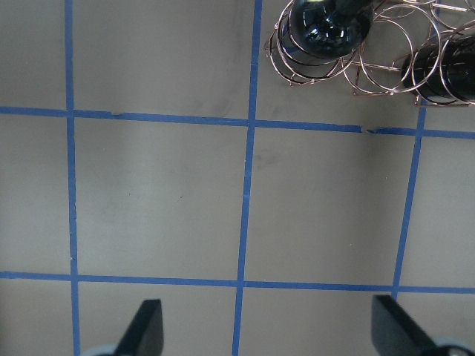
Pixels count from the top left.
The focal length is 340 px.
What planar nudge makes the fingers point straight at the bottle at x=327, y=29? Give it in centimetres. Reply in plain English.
Just 6.0 cm right and 17.0 cm up.
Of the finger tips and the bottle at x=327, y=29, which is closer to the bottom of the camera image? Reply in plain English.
The finger tips are closer to the bottom edge than the bottle at x=327, y=29.
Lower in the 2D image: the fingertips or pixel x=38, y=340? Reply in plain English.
Pixel x=38, y=340 is lower in the 2D image.
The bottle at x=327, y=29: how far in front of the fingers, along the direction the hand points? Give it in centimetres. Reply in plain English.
Roughly 13.8 cm.
